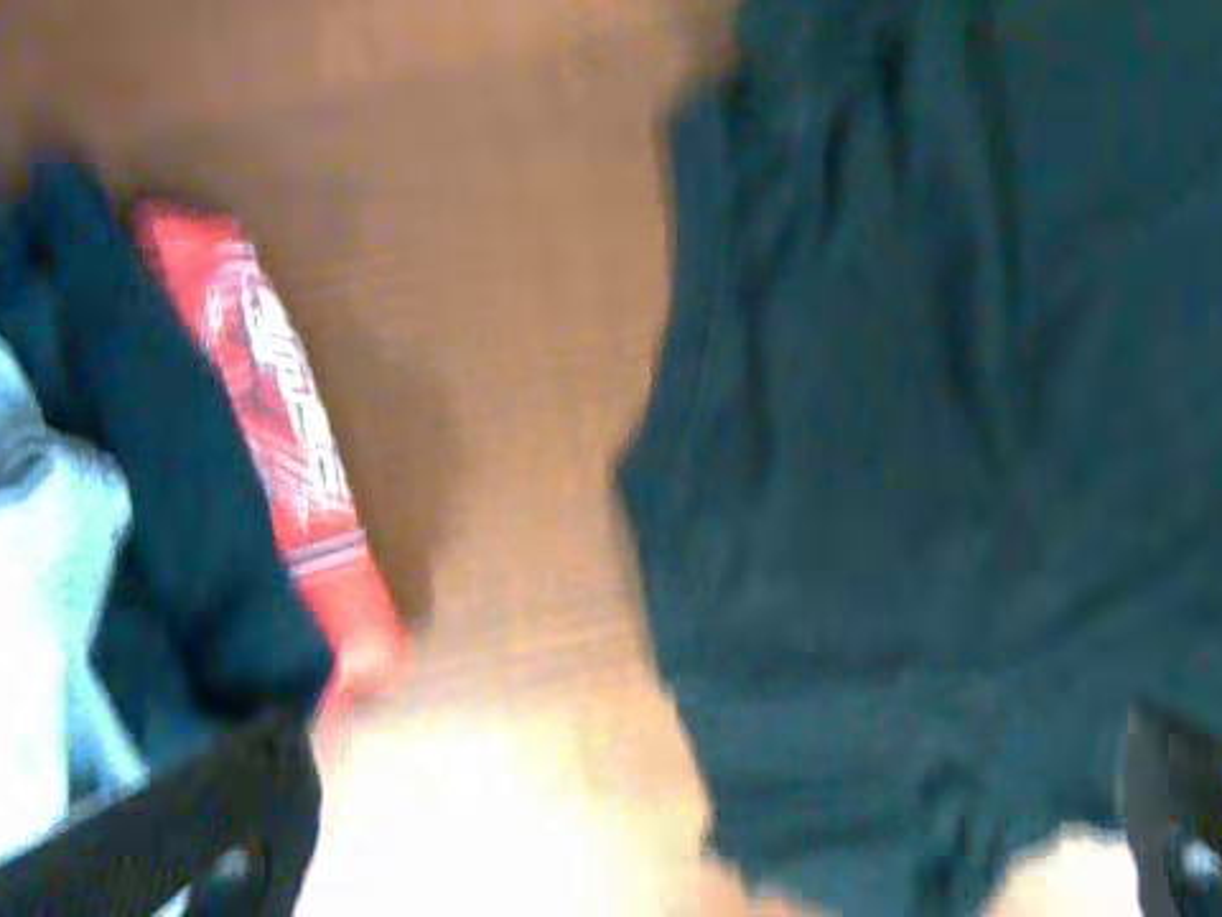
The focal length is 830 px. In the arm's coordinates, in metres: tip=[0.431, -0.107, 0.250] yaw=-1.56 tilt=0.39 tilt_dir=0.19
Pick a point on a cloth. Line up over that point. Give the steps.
Cloth: at (1080, 454)
Going straight down, the gripper lands at: (763, 494)
Gap right in the picture ≈ 0.130 m
Gap up in the picture ≈ 0.019 m
Picture right, in the arm's axes = (cos(yaw), sin(yaw)) = (cos(-1.56), sin(-1.56)) = (0.011, -1.000)
Picture up, in the arm's axes = (-sin(yaw), cos(yaw)) = (1.000, 0.011)
Move = gap right * picture right + gap up * picture up = 0.130 * (0.011, -1.000) + 0.019 * (1.000, 0.011) = (0.020, -0.130) m
New position = tip + move = (0.431, -0.107) + (0.020, -0.130) = (0.451, -0.237) m
Length of the move = sqrt(0.020^2 + (-0.130)^2) = 0.132 m
Lined up before the move (within 0.02 m)? 0.132 >= 0.02, so no
